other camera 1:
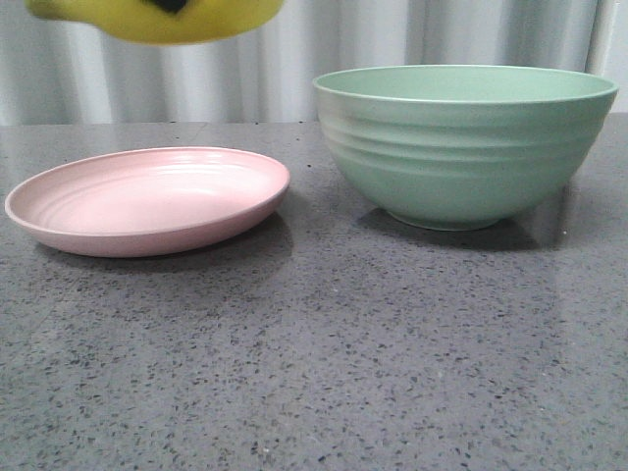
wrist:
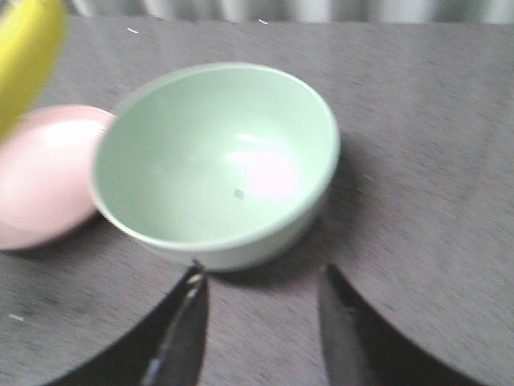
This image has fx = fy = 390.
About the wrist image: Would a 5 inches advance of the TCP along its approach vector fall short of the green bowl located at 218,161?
yep

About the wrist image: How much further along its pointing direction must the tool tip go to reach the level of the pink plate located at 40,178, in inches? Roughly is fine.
13 inches

